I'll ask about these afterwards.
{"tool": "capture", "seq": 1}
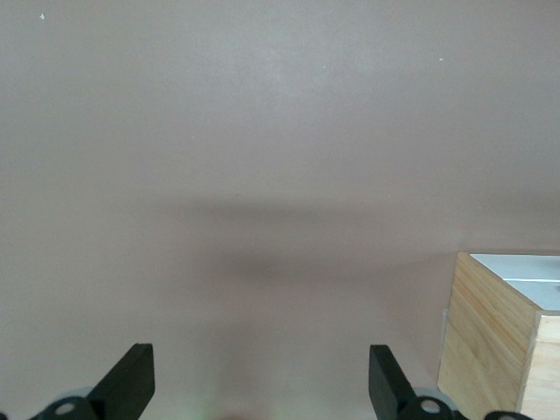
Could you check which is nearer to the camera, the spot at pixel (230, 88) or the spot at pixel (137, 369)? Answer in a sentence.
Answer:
Of the spot at pixel (230, 88) and the spot at pixel (137, 369), the lower depth value goes to the spot at pixel (137, 369).
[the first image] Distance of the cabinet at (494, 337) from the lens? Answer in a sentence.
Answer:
Seen from the camera, the cabinet at (494, 337) lies at a depth of 473mm.
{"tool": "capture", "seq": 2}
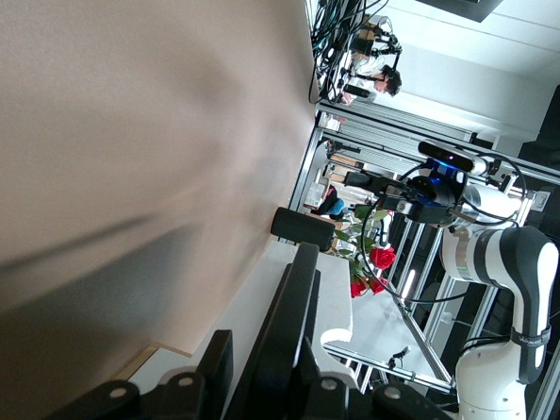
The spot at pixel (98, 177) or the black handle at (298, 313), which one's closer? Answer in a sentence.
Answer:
Of the black handle at (298, 313) and the spot at pixel (98, 177), the lower depth value goes to the black handle at (298, 313).
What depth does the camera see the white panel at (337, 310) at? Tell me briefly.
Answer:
The camera depth at the white panel at (337, 310) is 254mm.
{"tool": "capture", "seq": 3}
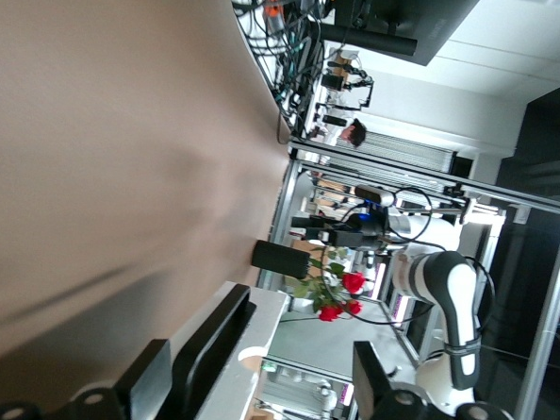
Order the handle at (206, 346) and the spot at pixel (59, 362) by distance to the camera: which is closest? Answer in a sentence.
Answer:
Between the spot at pixel (59, 362) and the handle at (206, 346), the nearer to the camera turns out to be the handle at (206, 346).
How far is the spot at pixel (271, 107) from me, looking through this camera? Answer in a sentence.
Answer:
Looking through the camera, the spot at pixel (271, 107) is about 1003mm away.
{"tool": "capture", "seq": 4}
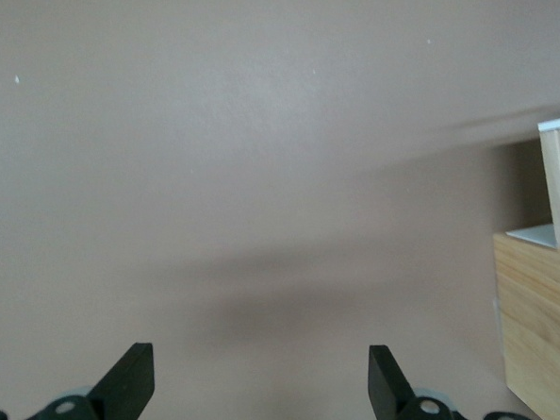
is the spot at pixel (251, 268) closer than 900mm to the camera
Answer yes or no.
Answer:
Yes.
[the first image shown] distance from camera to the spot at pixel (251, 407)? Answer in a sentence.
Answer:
From where the picture was taken, the spot at pixel (251, 407) is about 661mm away.
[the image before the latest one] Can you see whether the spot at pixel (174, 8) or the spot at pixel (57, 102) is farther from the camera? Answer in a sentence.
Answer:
Ranking the spot at pixel (174, 8) and the spot at pixel (57, 102) by depth, the farther comes out as the spot at pixel (174, 8).
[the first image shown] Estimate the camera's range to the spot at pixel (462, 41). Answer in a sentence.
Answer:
Relative to the camera, the spot at pixel (462, 41) sits at a depth of 508mm.
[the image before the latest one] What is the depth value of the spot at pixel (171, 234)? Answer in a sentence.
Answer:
The z-distance from the camera to the spot at pixel (171, 234) is 530mm.
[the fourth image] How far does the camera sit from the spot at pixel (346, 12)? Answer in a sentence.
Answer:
Relative to the camera, the spot at pixel (346, 12) sits at a depth of 497mm.
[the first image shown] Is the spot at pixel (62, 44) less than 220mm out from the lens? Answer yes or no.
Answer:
No.
